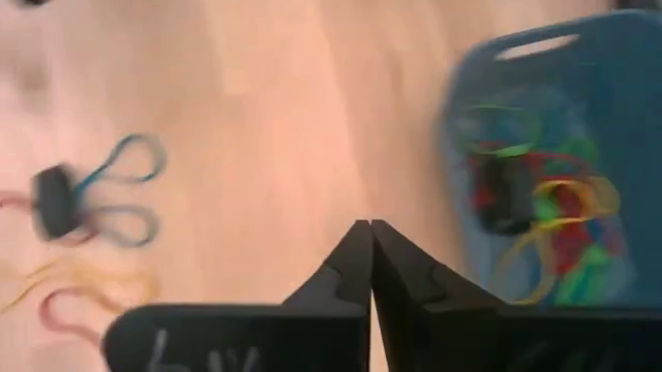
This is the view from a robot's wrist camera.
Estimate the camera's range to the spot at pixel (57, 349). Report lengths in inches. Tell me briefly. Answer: From the lens, the spot at pixel (57, 349) is about 9.9 in away.
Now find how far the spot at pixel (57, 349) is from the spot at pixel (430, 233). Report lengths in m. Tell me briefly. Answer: distance from the spot at pixel (430, 233) to the spot at pixel (57, 349) is roughly 0.297 m
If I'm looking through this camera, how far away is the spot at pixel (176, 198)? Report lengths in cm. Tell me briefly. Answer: In camera coordinates, the spot at pixel (176, 198) has a depth of 26.4 cm.
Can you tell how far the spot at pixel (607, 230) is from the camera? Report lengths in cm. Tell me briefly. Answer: The depth of the spot at pixel (607, 230) is 25.0 cm.
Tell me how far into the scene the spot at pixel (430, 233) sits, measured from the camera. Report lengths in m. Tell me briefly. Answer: The distance between the lens and the spot at pixel (430, 233) is 0.261 m.
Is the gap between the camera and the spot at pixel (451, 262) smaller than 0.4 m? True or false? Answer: True.
